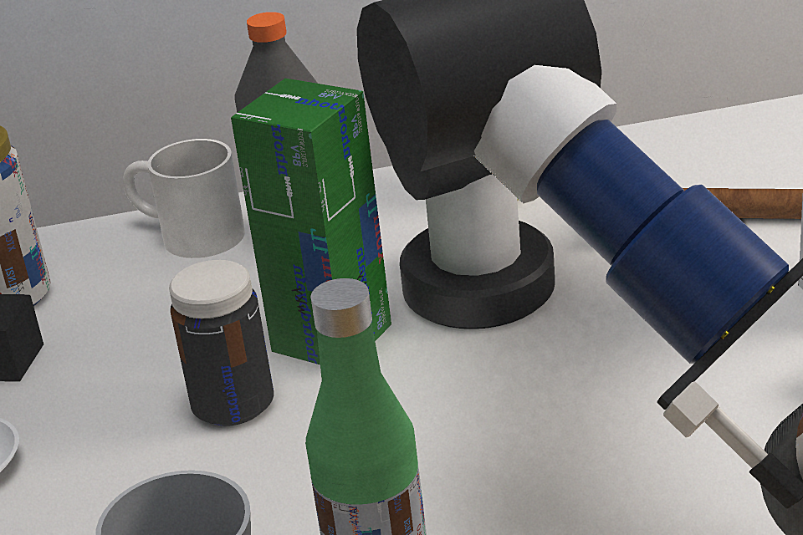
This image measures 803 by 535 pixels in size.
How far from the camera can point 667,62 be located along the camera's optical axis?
63.91 inches

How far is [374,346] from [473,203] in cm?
34.4

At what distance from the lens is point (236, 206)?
127.1 cm

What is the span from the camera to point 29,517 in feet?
3.27

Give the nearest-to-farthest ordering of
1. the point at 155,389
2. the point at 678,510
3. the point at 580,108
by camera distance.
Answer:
the point at 580,108 → the point at 678,510 → the point at 155,389

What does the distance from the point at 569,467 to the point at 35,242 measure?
49.2 cm

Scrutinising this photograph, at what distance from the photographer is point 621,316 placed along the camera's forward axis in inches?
44.53

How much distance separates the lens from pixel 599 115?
763 millimetres

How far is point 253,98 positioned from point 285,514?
36.0 cm

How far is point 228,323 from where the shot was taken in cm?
101.2

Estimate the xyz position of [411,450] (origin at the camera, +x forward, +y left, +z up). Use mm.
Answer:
(803, -5, -99)

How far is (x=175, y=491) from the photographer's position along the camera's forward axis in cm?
86.2

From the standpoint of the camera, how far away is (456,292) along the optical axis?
3.673 ft

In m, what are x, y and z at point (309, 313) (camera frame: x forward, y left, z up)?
(1.092, 0.068, -0.034)

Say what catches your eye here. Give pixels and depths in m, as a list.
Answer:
- jar (221, 342): 1.017 m
- box (309, 205): 1.035 m

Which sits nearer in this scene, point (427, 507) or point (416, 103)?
point (416, 103)

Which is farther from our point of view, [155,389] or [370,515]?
[155,389]

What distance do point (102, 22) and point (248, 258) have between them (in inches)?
14.47
